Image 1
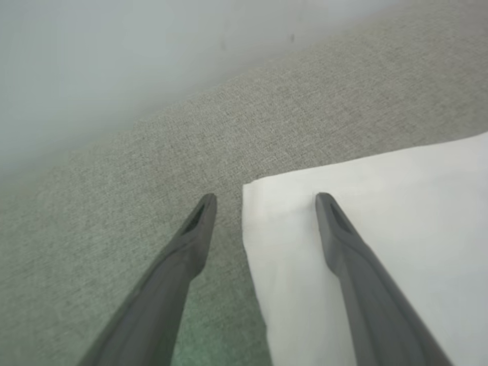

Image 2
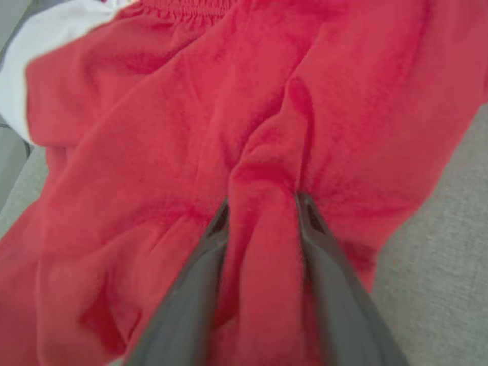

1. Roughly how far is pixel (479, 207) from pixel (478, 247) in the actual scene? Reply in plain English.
Around 15 millimeters.
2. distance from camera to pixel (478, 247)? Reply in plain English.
Maybe 82 millimeters.
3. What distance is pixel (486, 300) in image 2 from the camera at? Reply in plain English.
It's roughly 78 millimeters from the lens.
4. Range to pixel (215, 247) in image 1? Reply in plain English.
Looks like 106 millimeters.
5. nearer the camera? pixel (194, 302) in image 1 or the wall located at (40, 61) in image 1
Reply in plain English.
Pixel (194, 302) in image 1 is nearer.
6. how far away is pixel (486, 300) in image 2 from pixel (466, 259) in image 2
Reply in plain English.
16 millimeters or so.
